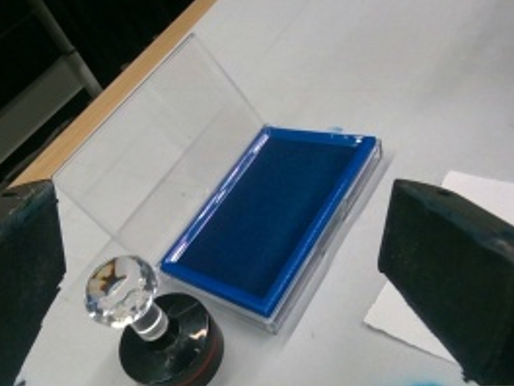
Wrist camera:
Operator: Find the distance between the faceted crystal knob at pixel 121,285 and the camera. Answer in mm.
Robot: 185 mm
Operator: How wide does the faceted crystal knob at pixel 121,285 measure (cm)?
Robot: 3.2 cm
